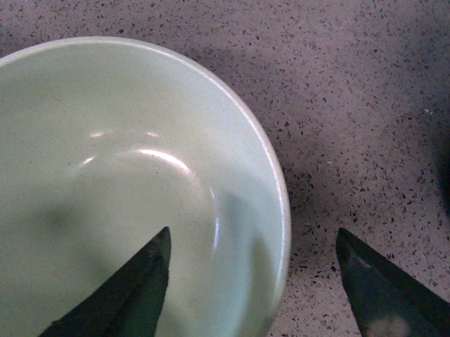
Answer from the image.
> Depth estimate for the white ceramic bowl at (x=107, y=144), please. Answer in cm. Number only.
13.1
